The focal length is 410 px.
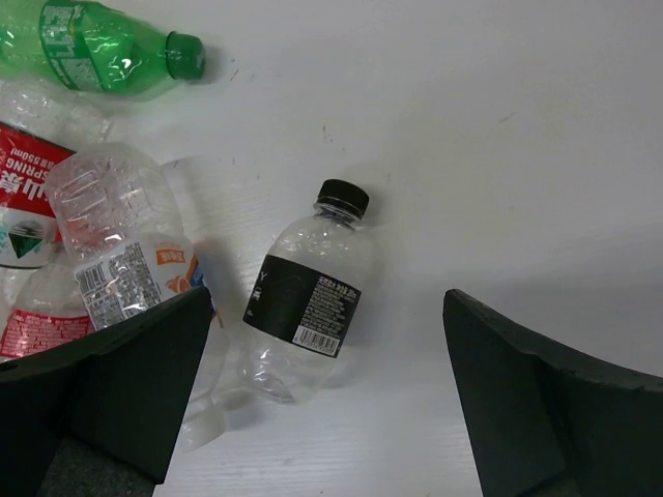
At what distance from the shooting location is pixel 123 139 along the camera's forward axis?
0.313 m

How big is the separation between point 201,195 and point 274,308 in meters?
0.124

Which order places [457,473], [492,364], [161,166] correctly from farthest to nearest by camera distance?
1. [161,166]
2. [457,473]
3. [492,364]

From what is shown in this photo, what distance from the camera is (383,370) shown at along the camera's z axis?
270 mm

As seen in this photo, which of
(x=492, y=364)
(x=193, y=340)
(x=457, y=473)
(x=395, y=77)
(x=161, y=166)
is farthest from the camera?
(x=161, y=166)

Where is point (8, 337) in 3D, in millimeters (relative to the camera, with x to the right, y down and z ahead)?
(-208, 57, 251)

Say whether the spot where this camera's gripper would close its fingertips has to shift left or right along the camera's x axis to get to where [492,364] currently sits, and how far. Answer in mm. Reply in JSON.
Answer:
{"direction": "right", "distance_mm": 44}

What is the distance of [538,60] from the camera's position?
26.9 cm

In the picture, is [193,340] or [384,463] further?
[384,463]

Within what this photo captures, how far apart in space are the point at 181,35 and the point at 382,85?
0.480ft

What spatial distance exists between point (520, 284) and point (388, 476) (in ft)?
0.498

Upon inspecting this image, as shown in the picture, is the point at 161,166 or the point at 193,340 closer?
the point at 193,340

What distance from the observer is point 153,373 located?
10.6cm

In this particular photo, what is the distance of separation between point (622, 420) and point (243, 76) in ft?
1.015

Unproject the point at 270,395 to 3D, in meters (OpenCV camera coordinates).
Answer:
(-0.039, 0.083, 0.226)

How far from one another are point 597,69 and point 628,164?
0.065 meters

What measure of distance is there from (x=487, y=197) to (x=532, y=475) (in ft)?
0.694

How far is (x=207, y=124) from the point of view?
30.3 cm

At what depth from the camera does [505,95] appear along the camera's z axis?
0.271 m

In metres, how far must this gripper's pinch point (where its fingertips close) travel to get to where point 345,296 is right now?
0.086

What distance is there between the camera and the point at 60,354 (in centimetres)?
8.6

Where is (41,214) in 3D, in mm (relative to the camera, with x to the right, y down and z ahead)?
(-206, -21, 277)

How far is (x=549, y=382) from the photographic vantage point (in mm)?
73

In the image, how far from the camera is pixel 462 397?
12.6 centimetres

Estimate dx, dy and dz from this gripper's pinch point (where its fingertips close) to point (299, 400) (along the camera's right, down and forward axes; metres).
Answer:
(-0.017, 0.069, 0.082)

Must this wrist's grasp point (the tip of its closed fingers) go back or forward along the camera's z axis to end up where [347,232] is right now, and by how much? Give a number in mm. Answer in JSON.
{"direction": "forward", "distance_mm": 106}
